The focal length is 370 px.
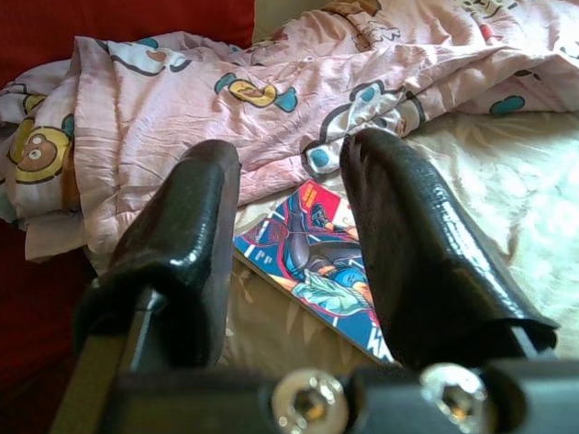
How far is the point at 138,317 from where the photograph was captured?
68 millimetres

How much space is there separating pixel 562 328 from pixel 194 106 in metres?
0.512

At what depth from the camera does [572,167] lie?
0.517 metres

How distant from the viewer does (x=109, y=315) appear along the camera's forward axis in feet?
0.233

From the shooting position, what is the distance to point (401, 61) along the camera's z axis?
0.575 m

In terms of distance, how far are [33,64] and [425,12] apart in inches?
32.30

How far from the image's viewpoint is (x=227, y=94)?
1.816 ft

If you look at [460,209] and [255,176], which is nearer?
[460,209]

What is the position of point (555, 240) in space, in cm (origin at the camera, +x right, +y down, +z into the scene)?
(30.9, 2.8, 42.8)

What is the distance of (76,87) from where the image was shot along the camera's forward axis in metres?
0.509

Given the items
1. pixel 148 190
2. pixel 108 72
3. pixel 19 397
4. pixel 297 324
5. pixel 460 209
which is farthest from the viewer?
pixel 19 397

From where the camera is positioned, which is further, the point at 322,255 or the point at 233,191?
the point at 322,255

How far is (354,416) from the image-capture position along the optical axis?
0.179 feet

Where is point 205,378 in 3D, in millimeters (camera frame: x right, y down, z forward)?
(-13, 25, 57)

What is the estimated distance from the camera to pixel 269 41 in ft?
2.551

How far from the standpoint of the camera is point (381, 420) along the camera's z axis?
5.3 centimetres

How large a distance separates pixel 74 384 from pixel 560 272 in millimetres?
473

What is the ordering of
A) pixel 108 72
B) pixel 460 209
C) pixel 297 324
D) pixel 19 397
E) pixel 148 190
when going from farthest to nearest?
pixel 19 397, pixel 108 72, pixel 148 190, pixel 297 324, pixel 460 209

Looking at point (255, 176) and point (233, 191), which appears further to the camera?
point (255, 176)

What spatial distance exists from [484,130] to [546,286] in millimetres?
287

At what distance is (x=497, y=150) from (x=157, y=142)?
0.485 m

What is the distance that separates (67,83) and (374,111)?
0.445 metres

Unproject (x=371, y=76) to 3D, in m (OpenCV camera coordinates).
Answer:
(0.126, -0.218, 0.569)
